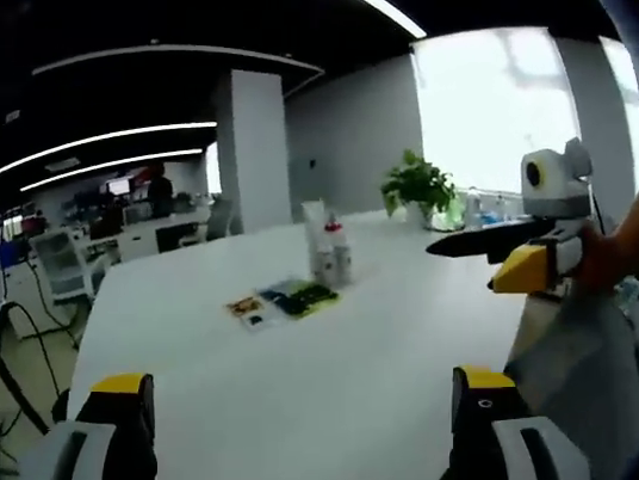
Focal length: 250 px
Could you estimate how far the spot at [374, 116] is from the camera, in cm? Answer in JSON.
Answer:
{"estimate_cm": 279}
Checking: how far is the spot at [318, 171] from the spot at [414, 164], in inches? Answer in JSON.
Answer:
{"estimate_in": 102}
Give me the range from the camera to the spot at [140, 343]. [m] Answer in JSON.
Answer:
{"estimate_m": 0.33}
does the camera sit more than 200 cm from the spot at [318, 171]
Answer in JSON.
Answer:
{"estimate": true}
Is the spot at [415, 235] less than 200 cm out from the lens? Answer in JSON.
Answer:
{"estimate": true}
